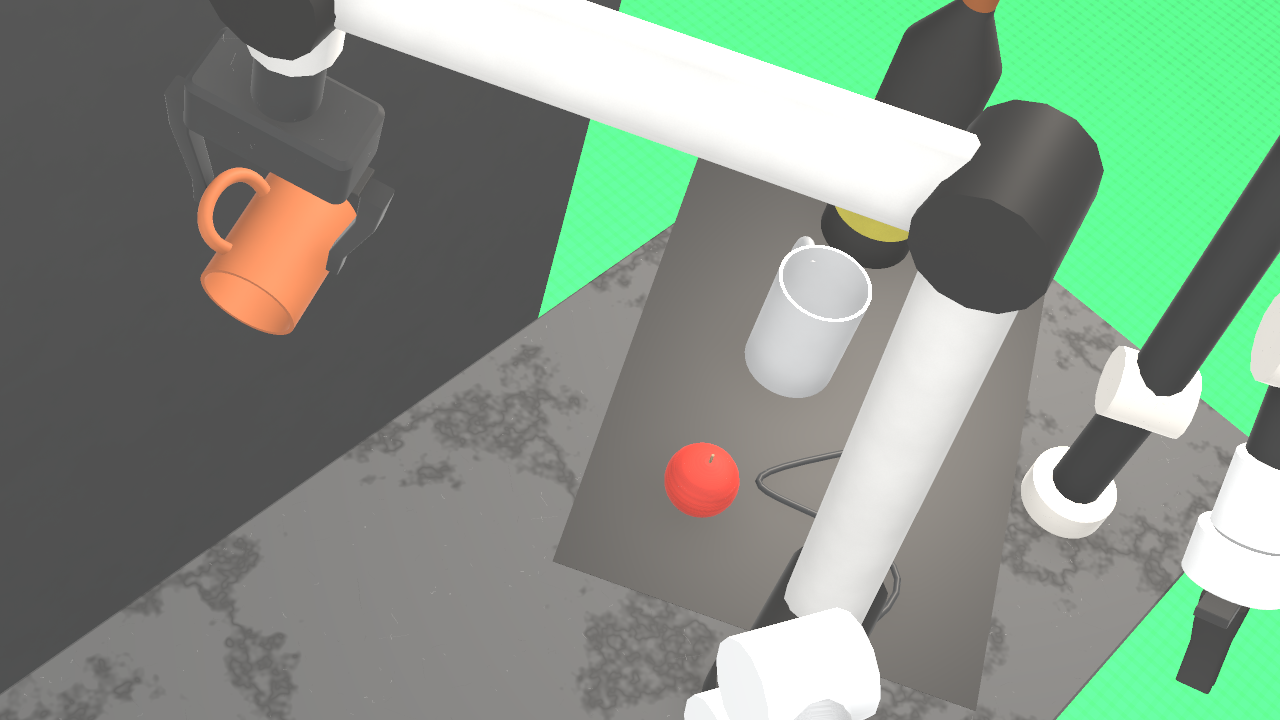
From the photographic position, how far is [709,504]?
1343 mm

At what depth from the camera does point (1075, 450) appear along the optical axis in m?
1.395

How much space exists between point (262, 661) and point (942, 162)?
666mm

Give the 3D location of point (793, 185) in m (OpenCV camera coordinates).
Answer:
(0.077, -0.087, 0.850)

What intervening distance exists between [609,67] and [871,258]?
0.755 metres

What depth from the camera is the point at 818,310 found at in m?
1.487

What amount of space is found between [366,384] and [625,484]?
2.419 feet

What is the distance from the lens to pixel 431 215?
6.128 ft

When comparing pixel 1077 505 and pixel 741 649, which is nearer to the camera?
pixel 741 649

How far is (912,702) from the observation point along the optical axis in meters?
1.322

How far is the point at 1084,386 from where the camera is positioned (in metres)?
1.546

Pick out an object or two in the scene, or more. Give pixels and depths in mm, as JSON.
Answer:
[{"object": "mug", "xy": [802, 338], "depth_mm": 1404}]

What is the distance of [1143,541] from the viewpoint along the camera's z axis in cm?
145.8

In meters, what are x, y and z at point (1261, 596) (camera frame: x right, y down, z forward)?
(0.365, 0.139, 0.999)

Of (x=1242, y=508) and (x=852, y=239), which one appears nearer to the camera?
(x=1242, y=508)

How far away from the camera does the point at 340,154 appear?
3.314ft

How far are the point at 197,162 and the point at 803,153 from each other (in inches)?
18.61

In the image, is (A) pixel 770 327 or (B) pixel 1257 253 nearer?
(B) pixel 1257 253
